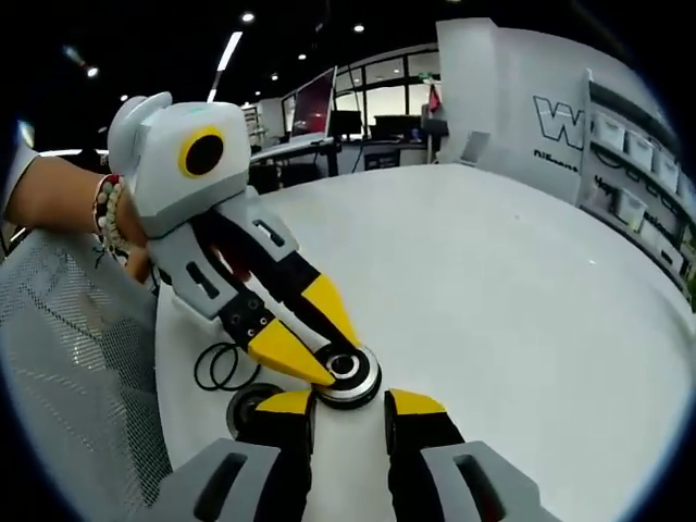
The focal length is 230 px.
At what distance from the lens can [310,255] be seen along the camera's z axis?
0.27 meters

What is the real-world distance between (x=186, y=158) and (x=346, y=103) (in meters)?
4.44

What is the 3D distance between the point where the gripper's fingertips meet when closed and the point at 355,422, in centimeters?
2.5

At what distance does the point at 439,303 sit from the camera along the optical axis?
0.636ft

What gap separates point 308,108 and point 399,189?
46.1cm

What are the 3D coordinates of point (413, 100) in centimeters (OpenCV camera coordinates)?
(88.9, -250.0, 245.6)

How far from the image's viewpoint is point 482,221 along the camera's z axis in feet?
1.14

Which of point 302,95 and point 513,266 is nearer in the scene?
point 513,266

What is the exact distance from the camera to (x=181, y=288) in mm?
97

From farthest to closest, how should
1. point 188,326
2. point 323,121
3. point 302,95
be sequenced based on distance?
point 302,95 → point 323,121 → point 188,326

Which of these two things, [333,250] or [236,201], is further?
[333,250]

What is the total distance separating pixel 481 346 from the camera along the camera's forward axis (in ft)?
0.50

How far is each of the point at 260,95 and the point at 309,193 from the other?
5.31m

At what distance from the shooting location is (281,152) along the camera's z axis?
53.9 cm

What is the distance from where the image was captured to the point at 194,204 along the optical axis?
3.99 inches

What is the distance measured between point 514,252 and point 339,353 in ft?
0.93

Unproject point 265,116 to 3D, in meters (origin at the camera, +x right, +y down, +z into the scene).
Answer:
(-1.905, -3.608, 3.994)

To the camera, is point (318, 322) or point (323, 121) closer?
point (318, 322)

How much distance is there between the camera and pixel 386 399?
0.10 m

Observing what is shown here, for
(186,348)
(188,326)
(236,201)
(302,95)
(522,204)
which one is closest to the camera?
(236,201)

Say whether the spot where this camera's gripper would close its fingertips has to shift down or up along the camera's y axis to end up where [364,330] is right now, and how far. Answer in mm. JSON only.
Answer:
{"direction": "up", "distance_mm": 21}

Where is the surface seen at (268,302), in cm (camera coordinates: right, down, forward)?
(-7.7, 2.4, 20.4)

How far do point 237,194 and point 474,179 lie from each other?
76.3 centimetres

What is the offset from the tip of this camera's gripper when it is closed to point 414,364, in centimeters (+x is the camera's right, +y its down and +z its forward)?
(4.0, -0.2, 2.1)

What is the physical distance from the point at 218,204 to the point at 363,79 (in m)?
4.28

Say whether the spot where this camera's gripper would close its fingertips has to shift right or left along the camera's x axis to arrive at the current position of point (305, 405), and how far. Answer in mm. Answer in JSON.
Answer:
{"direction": "left", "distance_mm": 24}

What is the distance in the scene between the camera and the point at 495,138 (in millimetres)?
1499
